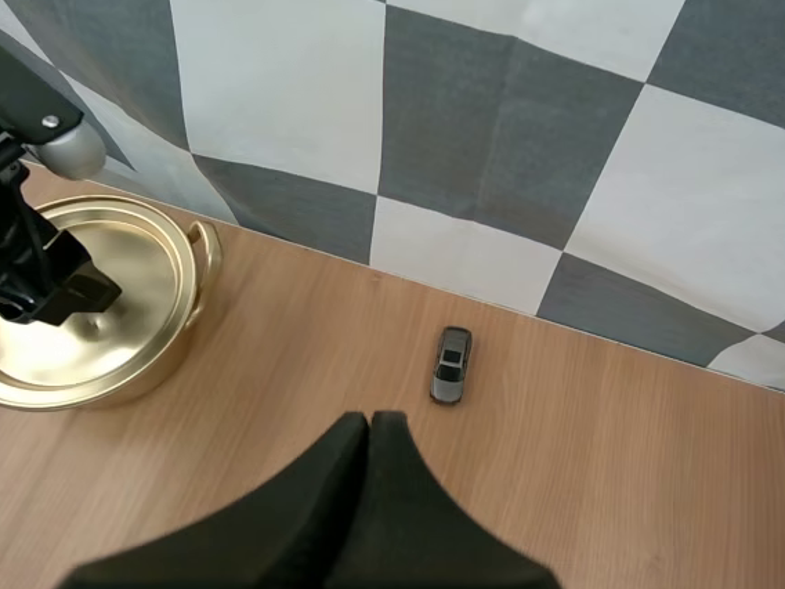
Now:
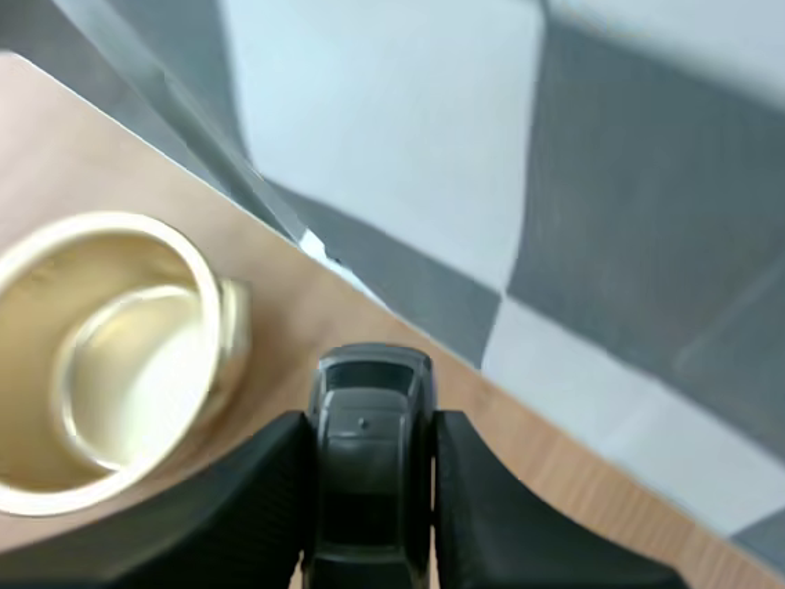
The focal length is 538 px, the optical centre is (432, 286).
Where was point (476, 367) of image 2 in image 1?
[366, 262]
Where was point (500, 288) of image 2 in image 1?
[374, 192]
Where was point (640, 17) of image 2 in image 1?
[426, 5]
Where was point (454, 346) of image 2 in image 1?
[349, 253]
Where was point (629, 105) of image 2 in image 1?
[428, 43]
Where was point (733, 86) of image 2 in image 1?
[462, 26]
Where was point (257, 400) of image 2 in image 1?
[214, 321]
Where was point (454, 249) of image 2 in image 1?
[344, 169]
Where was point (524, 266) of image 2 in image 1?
[389, 162]
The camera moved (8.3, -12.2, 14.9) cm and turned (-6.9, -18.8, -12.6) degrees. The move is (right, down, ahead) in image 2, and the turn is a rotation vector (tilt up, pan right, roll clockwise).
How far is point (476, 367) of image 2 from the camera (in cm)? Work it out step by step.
Same point in image 1: (366, 262)
Lens distortion: small
With the camera's turn undone = (366, 262) rotated by (6.9, 18.8, 12.6) degrees = (558, 201)
Parallax in y = 201 - 367 = -166 px
Pixels from centre = 201 - 286 = -85 px
Depth = (focal length * move down - pixels from centre * move ahead) / parallax = (538 * (-12.2) - (-85) * 14.9) / (-166) = (-6563.6 - (-1266.5)) / (-166) = -5297.1 / (-166) = 31.9 cm
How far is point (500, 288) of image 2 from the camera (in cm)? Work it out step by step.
Same point in image 1: (374, 192)
Lens distortion: small
With the camera's turn undone = (374, 192) rotated by (6.9, 18.8, 12.6) degrees = (583, 129)
Parallax in y = 129 - 288 = -159 px
Pixels from centre = 129 - 286 = -157 px
Depth = (focal length * move down - pixels from centre * move ahead) / parallax = (538 * (-12.2) - (-157) * 14.9) / (-159) = (-6563.6 - (-2339.3)) / (-159) = -4224.3 / (-159) = 26.6 cm
